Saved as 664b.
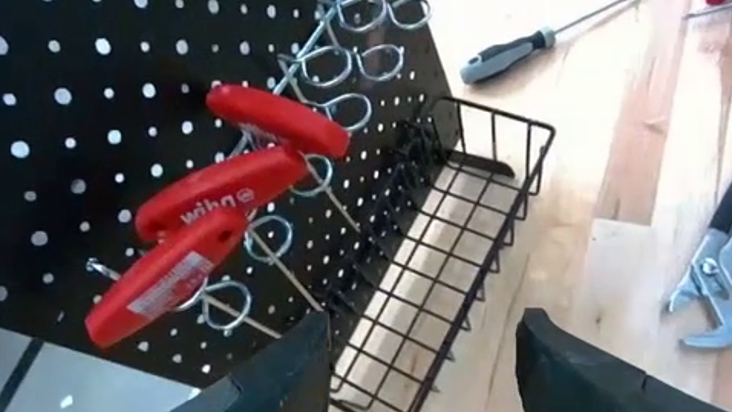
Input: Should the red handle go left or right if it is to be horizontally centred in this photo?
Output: Right.
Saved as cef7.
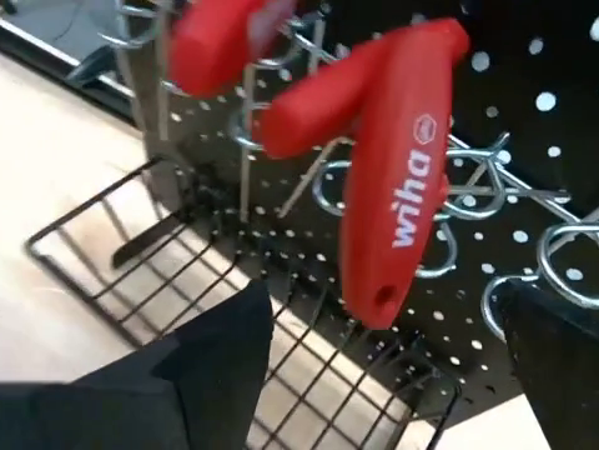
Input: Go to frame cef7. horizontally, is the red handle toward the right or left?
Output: Right.
